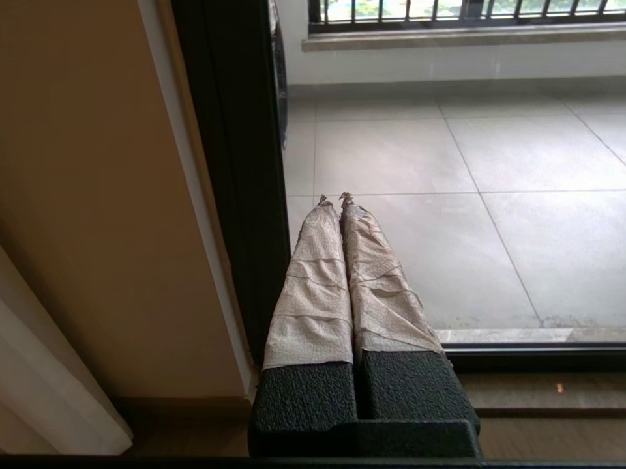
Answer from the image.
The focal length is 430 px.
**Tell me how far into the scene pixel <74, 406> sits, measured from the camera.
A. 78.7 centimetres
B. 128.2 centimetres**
A. 78.7 centimetres

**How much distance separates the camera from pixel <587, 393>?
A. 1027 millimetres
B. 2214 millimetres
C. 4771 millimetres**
A. 1027 millimetres

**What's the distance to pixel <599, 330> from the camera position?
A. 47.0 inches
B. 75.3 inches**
A. 47.0 inches

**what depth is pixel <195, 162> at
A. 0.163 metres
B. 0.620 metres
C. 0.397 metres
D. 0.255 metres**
B. 0.620 metres

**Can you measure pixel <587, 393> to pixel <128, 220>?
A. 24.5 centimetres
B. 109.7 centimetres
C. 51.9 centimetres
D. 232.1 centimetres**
B. 109.7 centimetres

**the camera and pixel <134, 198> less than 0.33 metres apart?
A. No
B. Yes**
A. No

